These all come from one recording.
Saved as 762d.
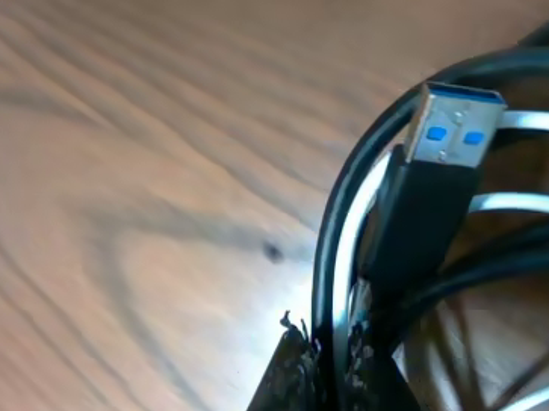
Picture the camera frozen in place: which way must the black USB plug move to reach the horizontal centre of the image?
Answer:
left
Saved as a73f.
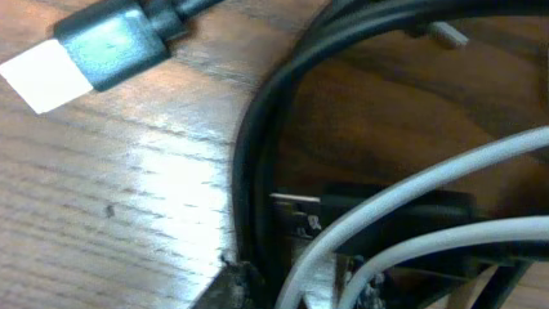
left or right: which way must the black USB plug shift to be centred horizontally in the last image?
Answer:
right
